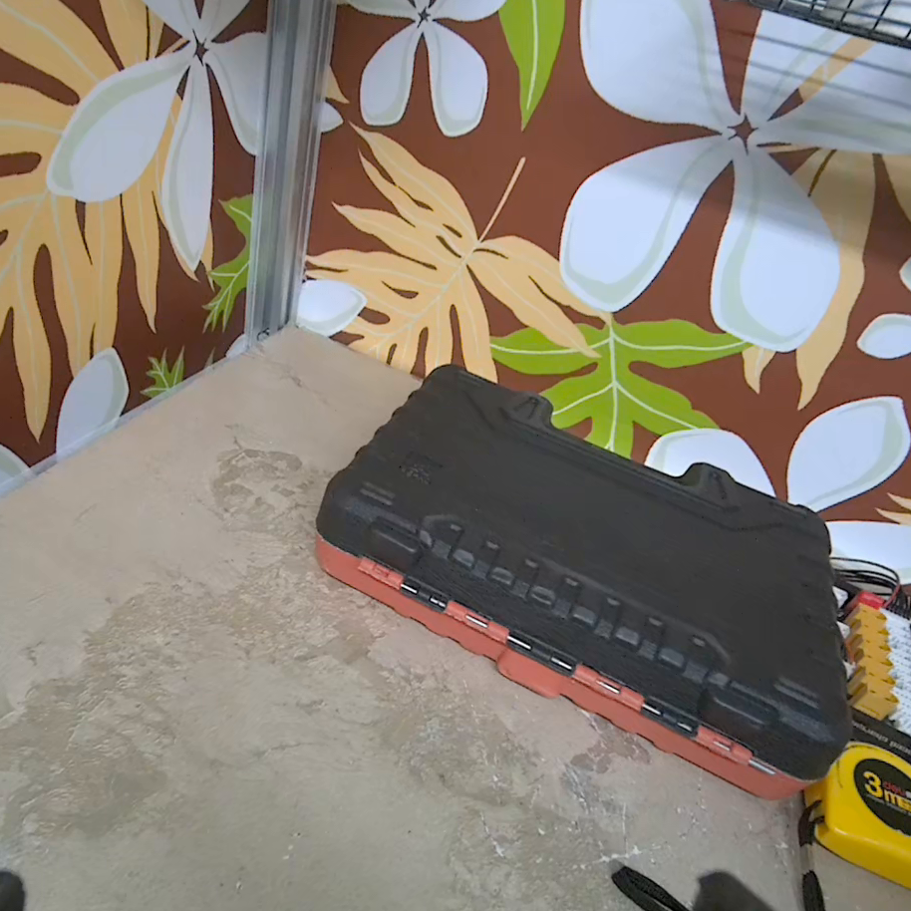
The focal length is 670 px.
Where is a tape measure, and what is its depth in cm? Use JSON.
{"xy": [883, 822], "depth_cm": 29.9}
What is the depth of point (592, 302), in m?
0.524
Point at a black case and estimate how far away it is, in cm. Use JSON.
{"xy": [651, 577], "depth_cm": 34.1}
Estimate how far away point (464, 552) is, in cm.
33.2
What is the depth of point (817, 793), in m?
0.316
